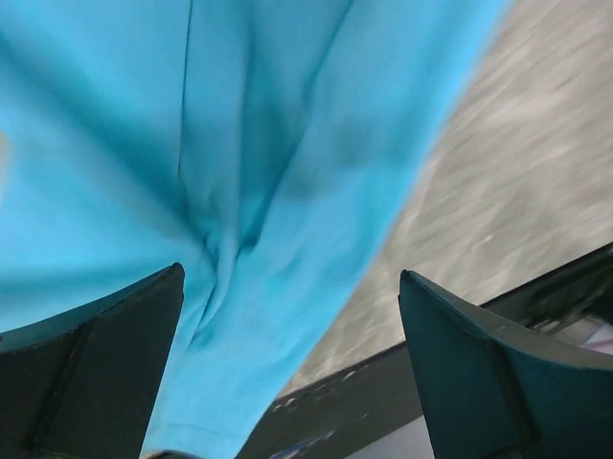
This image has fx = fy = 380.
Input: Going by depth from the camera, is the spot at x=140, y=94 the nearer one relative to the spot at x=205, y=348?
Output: yes
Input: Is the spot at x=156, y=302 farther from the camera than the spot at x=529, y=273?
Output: no
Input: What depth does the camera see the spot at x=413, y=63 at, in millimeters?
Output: I'd say 196 mm.
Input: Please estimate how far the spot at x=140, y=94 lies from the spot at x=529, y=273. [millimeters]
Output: About 345 mm apart.
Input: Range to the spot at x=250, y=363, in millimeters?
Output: The spot at x=250, y=363 sits about 255 mm away.
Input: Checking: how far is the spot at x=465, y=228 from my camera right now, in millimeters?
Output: The camera is 276 mm from the spot at x=465, y=228.
